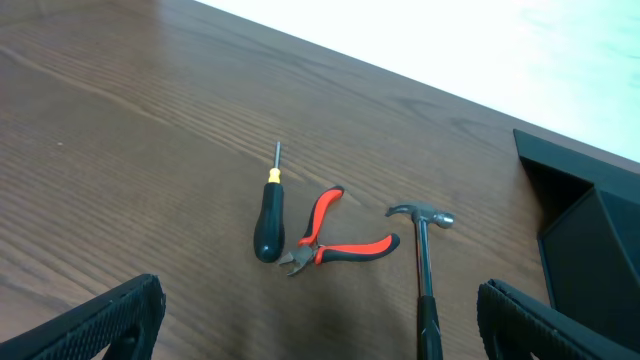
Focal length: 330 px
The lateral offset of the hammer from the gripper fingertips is 10 cm to the right.
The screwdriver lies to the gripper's left.
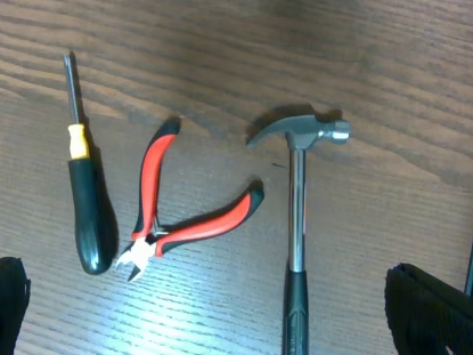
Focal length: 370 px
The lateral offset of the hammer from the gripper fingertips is 7 cm to the right.
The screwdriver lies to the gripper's left.
